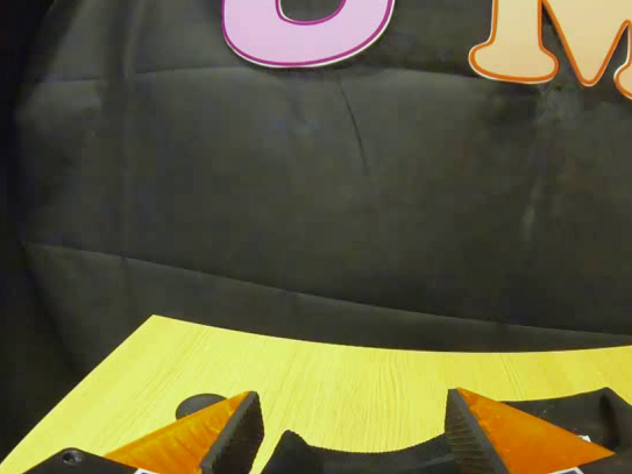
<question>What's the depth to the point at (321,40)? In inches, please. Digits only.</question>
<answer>15.7</answer>
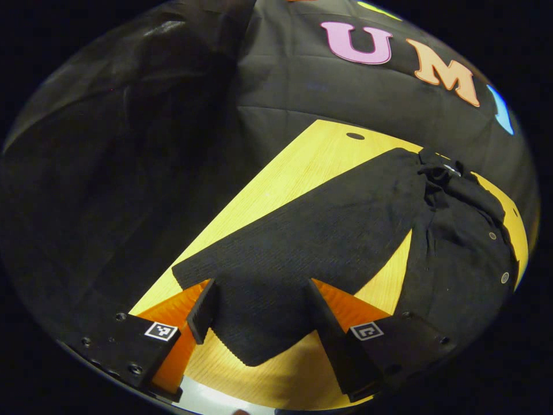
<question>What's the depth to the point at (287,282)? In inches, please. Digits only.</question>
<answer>5.4</answer>
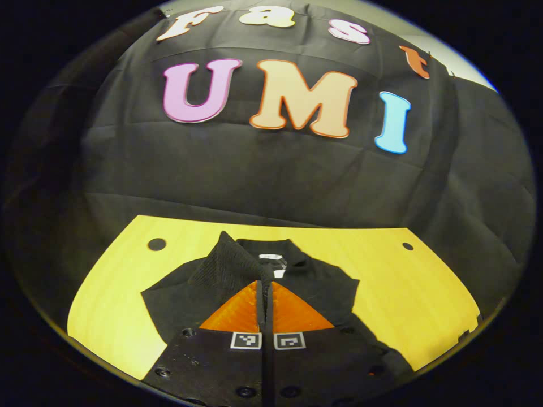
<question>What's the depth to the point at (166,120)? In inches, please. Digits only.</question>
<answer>19.6</answer>
